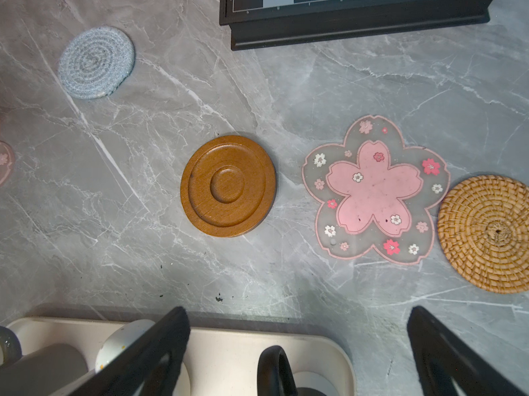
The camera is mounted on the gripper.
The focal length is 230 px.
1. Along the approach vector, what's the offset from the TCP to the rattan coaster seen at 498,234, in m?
0.114
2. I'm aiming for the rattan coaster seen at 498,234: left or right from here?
right
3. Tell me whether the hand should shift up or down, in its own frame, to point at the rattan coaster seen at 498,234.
down
